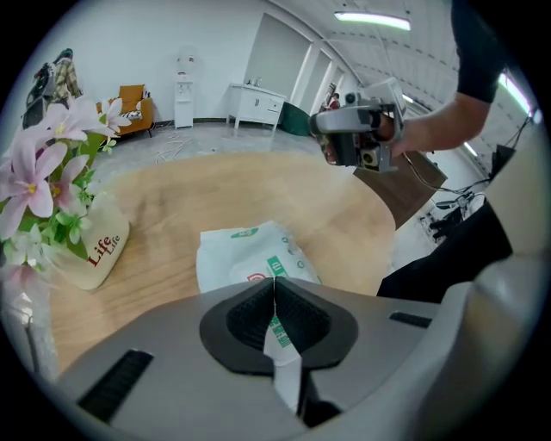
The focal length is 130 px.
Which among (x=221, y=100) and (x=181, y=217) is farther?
(x=221, y=100)

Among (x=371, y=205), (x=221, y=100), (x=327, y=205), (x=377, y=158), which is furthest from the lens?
(x=221, y=100)

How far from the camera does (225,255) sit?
12.1 cm

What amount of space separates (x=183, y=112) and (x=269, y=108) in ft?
5.12

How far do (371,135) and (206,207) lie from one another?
0.963 feet

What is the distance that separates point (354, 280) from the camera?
174mm

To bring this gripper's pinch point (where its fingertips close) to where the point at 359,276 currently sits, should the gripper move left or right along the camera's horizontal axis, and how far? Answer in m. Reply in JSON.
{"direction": "right", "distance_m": 0.134}

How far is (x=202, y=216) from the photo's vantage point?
0.18 metres

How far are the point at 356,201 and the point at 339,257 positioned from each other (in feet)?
0.85

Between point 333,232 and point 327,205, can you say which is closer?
point 333,232

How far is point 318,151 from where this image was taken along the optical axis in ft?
8.22

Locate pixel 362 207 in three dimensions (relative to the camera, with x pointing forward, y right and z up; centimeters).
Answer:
(35.3, 27.1, 2.7)

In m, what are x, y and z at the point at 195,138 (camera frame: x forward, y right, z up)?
(1.433, -1.055, 1.051)

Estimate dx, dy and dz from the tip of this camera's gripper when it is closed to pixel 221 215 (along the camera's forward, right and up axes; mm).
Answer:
(86, -91, 54)

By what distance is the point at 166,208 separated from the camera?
0.17 m

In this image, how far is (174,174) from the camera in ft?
0.76

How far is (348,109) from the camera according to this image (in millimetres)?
119

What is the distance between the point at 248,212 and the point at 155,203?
16.4 cm

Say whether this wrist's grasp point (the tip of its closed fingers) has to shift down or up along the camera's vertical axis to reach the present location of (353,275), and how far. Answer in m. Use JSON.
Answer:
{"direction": "down", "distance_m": 0.044}

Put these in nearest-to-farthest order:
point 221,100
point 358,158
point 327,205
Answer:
point 358,158, point 327,205, point 221,100

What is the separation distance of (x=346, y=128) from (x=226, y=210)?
20.8 centimetres

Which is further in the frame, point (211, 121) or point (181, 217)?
point (211, 121)

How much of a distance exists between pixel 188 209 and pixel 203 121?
282.9 cm

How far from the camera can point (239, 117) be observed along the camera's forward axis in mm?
1957

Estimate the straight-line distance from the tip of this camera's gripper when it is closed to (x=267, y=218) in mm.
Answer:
121

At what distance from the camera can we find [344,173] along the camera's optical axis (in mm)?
522

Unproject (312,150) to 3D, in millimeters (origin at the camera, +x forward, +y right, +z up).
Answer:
(2400, 789, 1335)
